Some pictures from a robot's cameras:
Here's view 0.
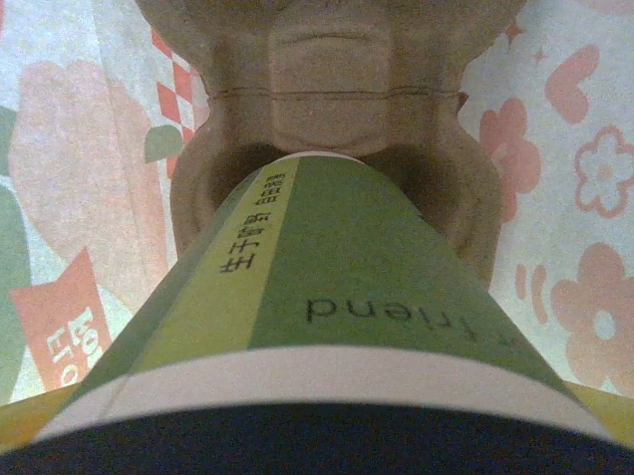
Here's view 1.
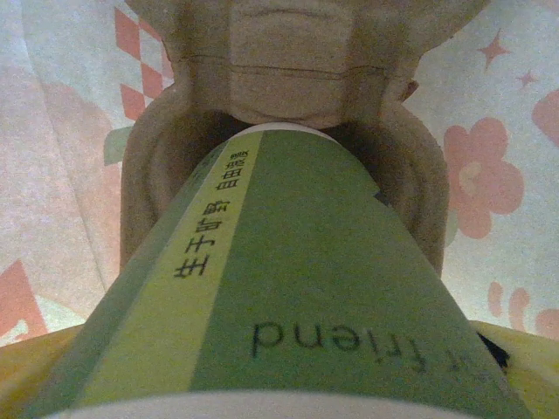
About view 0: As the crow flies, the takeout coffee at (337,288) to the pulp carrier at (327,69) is 10 centimetres.
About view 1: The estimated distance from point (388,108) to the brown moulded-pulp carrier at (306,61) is 3 centimetres.
